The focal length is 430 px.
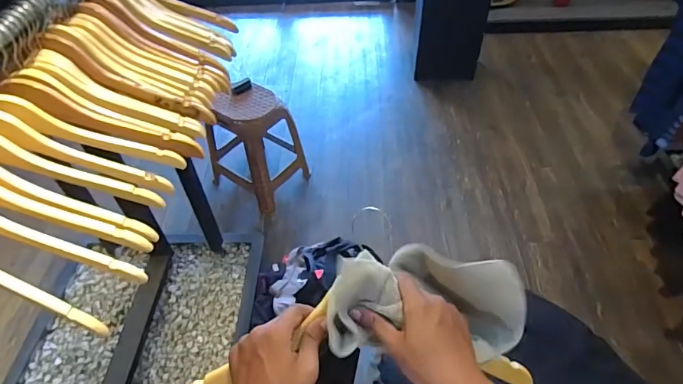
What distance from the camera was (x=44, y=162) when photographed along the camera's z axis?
0.598 metres

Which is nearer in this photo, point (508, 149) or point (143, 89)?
point (143, 89)

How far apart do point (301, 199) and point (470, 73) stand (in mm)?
1323

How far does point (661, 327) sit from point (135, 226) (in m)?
1.807

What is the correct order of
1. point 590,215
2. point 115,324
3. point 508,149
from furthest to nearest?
point 508,149
point 590,215
point 115,324

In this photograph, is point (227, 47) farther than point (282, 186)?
No

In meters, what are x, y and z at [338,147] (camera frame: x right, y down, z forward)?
(-0.014, -0.234, 2.265)

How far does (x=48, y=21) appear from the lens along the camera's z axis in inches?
26.95

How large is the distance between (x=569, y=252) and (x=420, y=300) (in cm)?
160.9

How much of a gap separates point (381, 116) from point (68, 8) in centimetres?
183.6

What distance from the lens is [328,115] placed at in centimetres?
239.0

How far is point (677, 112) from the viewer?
1.554 metres

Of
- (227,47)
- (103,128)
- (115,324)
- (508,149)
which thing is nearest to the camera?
(103,128)

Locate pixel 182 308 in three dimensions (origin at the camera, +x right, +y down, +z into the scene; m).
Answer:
(-0.583, 0.427, 1.585)

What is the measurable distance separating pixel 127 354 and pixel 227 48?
3.572 ft

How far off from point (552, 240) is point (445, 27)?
4.308 feet

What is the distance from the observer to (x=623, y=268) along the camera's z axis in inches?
69.08

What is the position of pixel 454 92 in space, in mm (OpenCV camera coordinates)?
(665, -585, 2539)

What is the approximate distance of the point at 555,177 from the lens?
2081mm

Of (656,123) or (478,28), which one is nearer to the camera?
(656,123)

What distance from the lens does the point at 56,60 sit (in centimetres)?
68.0

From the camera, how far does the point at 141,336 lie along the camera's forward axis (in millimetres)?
1482

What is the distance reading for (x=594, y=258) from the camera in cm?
177.6
